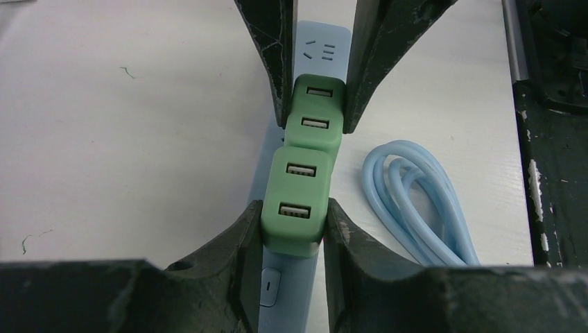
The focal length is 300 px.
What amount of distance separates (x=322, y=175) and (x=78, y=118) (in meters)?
0.192

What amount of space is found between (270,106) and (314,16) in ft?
0.347

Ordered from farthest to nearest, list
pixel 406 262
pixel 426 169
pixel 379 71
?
pixel 426 169 → pixel 379 71 → pixel 406 262

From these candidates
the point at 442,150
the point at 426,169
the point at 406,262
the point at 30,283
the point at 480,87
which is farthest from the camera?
the point at 480,87

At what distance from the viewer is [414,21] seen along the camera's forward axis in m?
0.088

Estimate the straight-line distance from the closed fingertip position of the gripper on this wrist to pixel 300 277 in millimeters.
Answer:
36

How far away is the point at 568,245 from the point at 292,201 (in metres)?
0.197

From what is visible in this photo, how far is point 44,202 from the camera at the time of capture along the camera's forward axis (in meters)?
0.185

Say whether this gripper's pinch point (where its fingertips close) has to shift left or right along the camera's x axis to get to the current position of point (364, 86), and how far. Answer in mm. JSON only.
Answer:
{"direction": "right", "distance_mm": 27}

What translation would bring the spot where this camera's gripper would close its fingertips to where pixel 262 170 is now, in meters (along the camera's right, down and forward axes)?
(-0.019, -0.017, 0.025)

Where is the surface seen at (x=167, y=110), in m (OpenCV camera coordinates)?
(-0.096, -0.042, 0.219)

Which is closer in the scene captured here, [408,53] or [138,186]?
[138,186]

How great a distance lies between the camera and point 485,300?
1.26 inches

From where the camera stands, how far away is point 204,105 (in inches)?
8.77

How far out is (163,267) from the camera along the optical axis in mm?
174

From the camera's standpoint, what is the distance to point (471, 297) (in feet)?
0.106

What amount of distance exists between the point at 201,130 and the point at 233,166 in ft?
0.123

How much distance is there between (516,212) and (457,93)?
0.102 meters

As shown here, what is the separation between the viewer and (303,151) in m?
0.128

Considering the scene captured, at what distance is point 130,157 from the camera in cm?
20.2

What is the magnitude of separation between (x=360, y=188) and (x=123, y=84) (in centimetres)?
19.3

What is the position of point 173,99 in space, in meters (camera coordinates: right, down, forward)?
(-0.094, -0.051, 0.223)

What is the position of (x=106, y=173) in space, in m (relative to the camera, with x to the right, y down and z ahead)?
(-0.127, 0.004, 0.196)

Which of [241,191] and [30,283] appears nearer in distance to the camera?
[30,283]

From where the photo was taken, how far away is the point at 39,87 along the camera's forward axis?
0.221 meters

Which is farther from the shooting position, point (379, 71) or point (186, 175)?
point (186, 175)

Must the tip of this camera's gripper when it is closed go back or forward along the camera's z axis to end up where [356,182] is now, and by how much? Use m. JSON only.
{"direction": "forward", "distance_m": 0.054}
